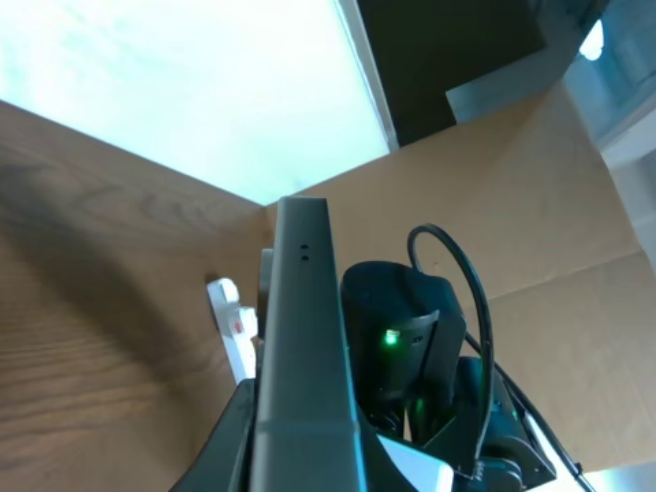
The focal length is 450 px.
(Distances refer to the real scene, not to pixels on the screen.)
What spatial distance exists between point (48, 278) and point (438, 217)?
2.753ft

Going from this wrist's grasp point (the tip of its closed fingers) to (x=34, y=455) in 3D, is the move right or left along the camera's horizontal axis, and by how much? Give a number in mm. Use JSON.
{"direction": "left", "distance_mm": 239}

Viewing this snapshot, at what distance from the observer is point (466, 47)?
857 millimetres

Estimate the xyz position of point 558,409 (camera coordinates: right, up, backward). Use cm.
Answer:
(49.6, -35.3, -97.6)

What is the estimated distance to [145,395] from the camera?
506 millimetres

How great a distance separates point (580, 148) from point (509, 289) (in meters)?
0.341

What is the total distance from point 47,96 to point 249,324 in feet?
1.375

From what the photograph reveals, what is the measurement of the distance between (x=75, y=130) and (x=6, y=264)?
23.4 centimetres

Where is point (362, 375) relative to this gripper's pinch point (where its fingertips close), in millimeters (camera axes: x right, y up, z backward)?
(24, -36, -146)

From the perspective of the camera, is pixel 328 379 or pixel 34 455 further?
pixel 34 455

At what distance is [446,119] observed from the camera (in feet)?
3.404

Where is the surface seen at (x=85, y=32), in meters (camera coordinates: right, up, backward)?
(-0.227, 0.200, -0.400)

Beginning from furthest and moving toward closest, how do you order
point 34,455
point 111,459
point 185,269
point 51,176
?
point 185,269 → point 51,176 → point 111,459 → point 34,455

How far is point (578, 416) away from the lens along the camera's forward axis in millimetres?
965

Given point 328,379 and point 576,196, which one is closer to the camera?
point 328,379

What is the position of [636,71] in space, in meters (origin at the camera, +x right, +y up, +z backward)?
(1.920, 1.089, -2.842)

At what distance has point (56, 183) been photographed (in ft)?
1.596

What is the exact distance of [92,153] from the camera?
568mm

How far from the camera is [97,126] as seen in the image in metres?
0.560

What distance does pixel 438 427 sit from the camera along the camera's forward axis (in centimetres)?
25.8

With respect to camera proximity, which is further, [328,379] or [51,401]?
[51,401]

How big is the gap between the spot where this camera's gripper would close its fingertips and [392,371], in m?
0.153

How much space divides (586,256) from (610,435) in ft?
1.236

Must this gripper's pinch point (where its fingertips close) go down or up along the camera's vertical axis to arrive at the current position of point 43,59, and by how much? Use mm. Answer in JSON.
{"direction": "up", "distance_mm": 215}

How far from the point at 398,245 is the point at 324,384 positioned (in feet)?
3.373

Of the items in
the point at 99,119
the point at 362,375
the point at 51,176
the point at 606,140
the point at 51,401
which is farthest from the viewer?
the point at 606,140

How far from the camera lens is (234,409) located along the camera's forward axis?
7.9 centimetres
